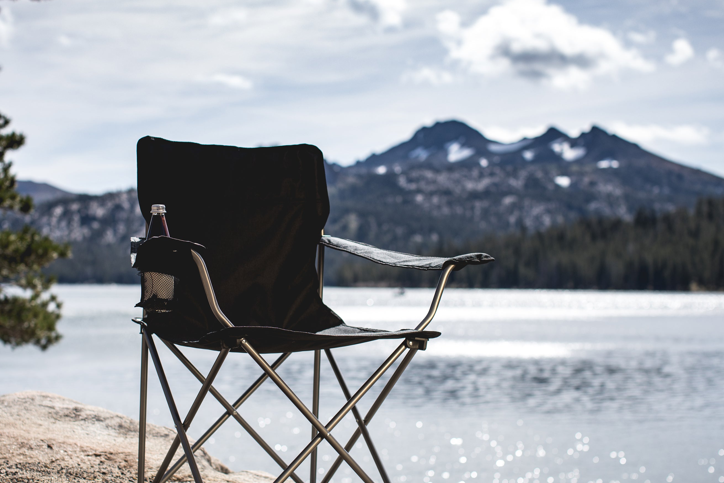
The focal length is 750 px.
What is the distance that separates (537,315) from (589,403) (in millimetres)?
33846

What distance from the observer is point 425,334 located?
6.90 feet

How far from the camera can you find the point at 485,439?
12020 mm

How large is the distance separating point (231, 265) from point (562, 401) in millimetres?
14184

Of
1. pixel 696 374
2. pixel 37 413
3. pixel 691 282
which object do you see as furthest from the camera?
pixel 691 282

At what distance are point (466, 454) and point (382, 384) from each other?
6.22 meters

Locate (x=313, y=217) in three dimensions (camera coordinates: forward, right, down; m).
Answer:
(2.70, -0.18, -0.08)

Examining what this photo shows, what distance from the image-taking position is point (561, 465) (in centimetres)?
1069

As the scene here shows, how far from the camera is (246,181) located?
8.80ft

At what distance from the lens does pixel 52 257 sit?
6.60 m

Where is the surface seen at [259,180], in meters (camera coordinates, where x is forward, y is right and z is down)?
(2.69, -0.37, -0.22)

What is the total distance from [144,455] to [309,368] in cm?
1753

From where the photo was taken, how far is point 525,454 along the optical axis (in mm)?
11225

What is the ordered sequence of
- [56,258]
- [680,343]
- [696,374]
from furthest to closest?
1. [680,343]
2. [696,374]
3. [56,258]

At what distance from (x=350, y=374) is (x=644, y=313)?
35.6 m

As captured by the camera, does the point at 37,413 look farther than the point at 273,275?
Yes

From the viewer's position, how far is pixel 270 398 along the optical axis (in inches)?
619

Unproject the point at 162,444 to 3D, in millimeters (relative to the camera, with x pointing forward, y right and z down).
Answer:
(3145, -853, 864)

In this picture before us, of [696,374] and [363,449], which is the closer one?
[363,449]

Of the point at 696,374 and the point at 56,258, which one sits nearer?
the point at 56,258

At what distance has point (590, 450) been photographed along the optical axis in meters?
11.6

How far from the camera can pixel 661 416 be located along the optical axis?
1413 centimetres

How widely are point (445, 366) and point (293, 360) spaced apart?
4640 millimetres
